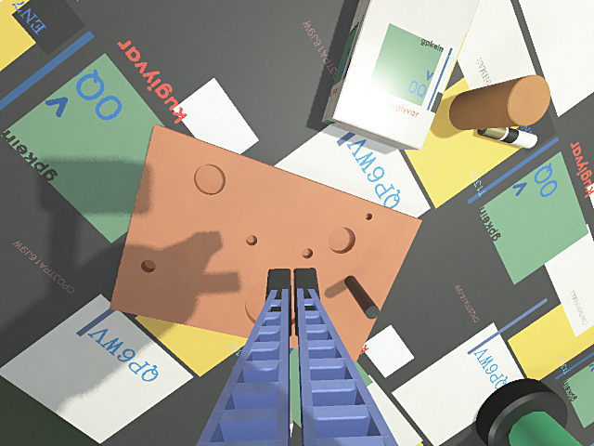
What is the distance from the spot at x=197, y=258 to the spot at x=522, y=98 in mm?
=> 224 mm.
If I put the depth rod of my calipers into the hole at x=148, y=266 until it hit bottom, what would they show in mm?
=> 7 mm.
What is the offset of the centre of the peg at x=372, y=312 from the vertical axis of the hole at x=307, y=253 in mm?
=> 43 mm.
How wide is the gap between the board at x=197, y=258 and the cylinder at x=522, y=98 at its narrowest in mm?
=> 72 mm.
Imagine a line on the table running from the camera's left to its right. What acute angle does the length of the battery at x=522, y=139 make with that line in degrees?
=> 13 degrees.
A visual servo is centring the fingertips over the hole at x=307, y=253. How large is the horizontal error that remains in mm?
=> 41 mm.
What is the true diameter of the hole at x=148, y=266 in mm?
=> 9 mm.
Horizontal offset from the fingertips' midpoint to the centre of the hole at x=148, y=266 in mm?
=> 94 mm.
